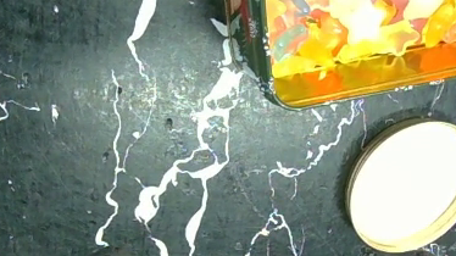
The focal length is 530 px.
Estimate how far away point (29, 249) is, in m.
0.26
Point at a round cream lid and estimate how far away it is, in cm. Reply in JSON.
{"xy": [415, 172], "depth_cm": 31.2}
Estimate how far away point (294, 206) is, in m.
0.30
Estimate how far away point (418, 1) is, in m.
0.25
